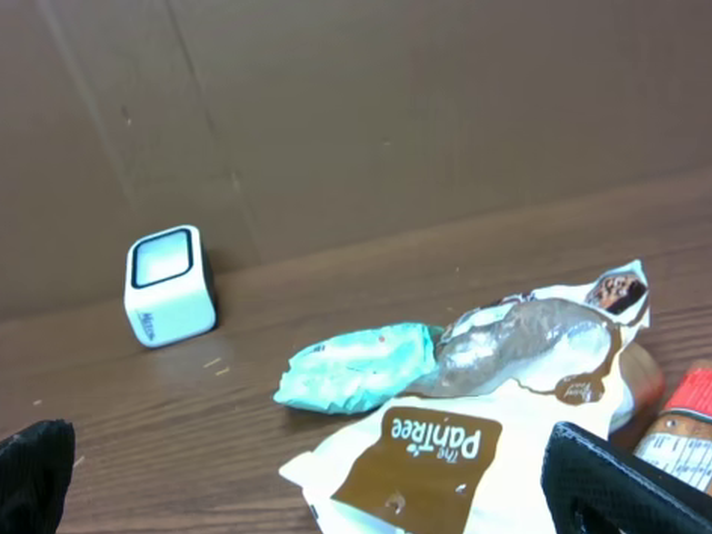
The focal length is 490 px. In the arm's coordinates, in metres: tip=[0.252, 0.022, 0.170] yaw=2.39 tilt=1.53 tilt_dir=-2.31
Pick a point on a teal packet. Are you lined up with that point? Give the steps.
Teal packet: pixel (353, 370)
Going straight down, the gripper lands: below the picture
Gap right in the picture ≈ -0.010 m
Gap up in the picture ≈ 0.226 m
Picture right, in the arm's axes = (cos(yaw), sin(yaw)) = (cos(2.39), sin(2.39)) = (-0.731, 0.683)
Picture up, in the arm's axes = (-sin(yaw), cos(yaw)) = (-0.683, -0.731)
Move = gap right × picture right + gap up × picture up = -0.010 × (-0.731, 0.683) + 0.226 × (-0.683, -0.731) = (-0.147, -0.172) m
Goal = tip + move = (0.252, 0.022) + (-0.147, -0.172) = (0.105, -0.150) m
Length of the move = √((-0.147)² + (-0.172)²) = 0.226 m
Lined up (within 0.02 m)? 0.226 ≥ 0.02, so no
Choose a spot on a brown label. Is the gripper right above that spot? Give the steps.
Brown label: pixel (439, 451)
Going straight down, the gripper lands: below the picture
Gap right in the picture ≈ 0.031 m
Gap up in the picture ≈ 0.104 m
Picture right, in the arm's axes = (cos(yaw), sin(yaw)) = (cos(2.39), sin(2.39)) = (-0.731, 0.683)
Picture up, in the arm's axes = (-sin(yaw), cos(yaw)) = (-0.683, -0.731)
Move = gap right × picture right + gap up × picture up = 0.031 × (-0.731, 0.683) + 0.104 × (-0.683, -0.731) = (-0.094, -0.055) m
Goal = tip + move = (0.252, 0.022) + (-0.094, -0.055) = (0.158, -0.033) m
Length of the move = √((-0.094)² + (-0.055)²) = 0.109 m
Lined up (within 0.02 m)? 0.109 ≥ 0.02, so no
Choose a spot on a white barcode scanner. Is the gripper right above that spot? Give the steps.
White barcode scanner: pixel (172, 284)
Going straight down, the gripper lands: below the picture
Gap right in the picture ≈ -0.186 m
Gap up in the picture ≈ 0.388 m
Picture right, in the arm's axes = (cos(yaw), sin(yaw)) = (cos(2.39), sin(2.39)) = (-0.731, 0.683)
Picture up, in the arm's axes = (-sin(yaw), cos(yaw)) = (-0.683, -0.731)
Move = gap right × picture right + gap up × picture up = -0.186 × (-0.731, 0.683) + 0.388 × (-0.683, -0.731) = (-0.129, -0.411) m
Goal = tip + move = (0.252, 0.022) + (-0.129, -0.411) = (0.123, -0.389) m
Length of the move = √((-0.129)² + (-0.411)²) = 0.431 m
Lined up (within 0.02 m)? 0.431 ≥ 0.02, so no
